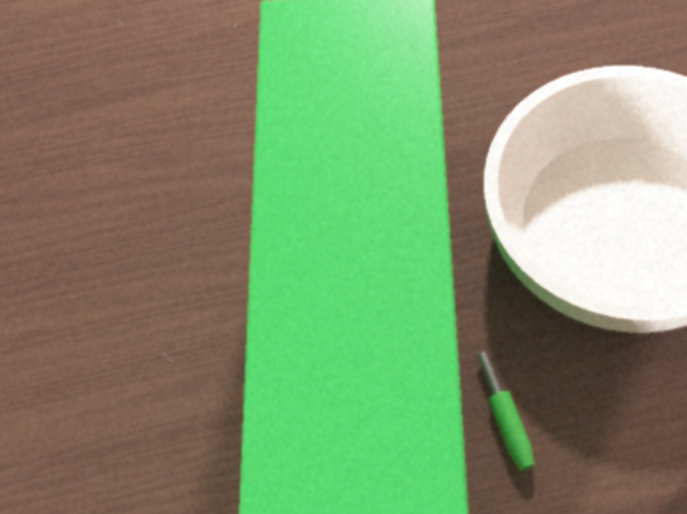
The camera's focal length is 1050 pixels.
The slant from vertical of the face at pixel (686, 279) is 90°.
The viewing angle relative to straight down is 29°.
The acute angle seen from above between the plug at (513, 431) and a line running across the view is 73°.
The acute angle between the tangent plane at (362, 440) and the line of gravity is 90°.
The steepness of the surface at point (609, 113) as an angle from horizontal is 59°.
